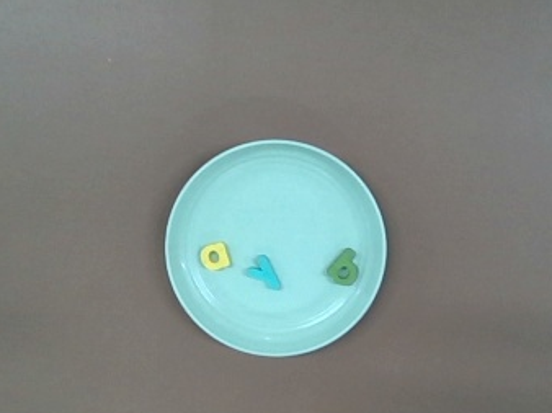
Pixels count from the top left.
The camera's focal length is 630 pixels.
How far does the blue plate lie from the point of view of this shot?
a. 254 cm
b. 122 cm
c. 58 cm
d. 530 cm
c

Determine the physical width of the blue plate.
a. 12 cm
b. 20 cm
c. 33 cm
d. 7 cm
b

